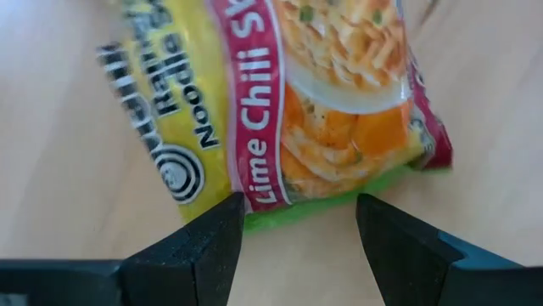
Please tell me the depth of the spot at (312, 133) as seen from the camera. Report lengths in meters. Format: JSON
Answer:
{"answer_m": 0.090}
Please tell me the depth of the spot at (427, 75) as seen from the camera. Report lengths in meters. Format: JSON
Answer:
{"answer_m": 0.116}
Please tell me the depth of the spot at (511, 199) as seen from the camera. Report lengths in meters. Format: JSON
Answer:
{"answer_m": 0.113}
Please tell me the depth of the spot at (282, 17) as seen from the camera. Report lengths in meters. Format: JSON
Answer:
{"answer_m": 0.081}
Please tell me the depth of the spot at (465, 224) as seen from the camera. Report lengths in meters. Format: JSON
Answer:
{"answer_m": 0.116}
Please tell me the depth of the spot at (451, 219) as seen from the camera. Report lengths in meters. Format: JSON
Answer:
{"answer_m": 0.116}
